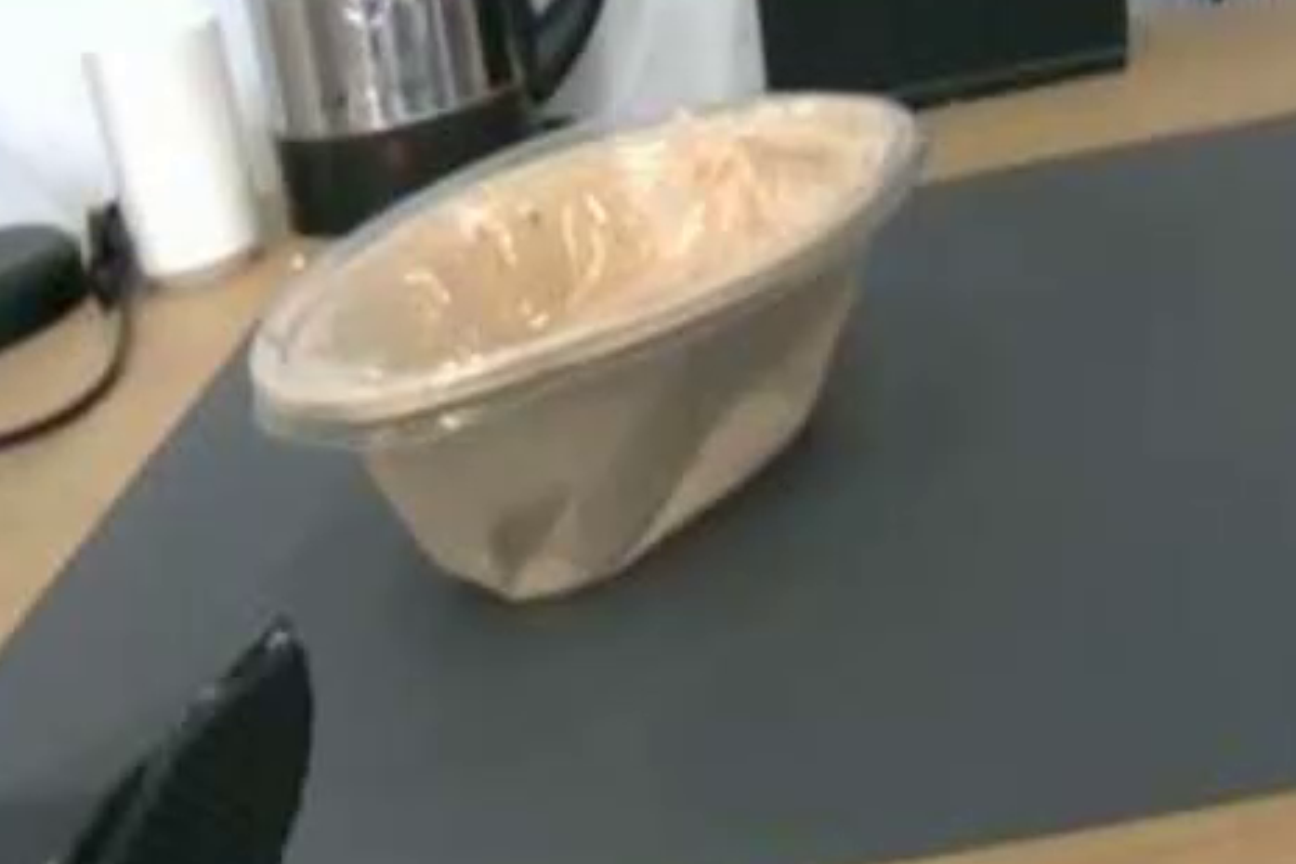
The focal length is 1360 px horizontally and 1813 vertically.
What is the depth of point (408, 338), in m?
0.38
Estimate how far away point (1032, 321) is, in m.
0.47
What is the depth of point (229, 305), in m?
0.67
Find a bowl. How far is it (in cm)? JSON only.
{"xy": [558, 346], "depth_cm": 30.5}
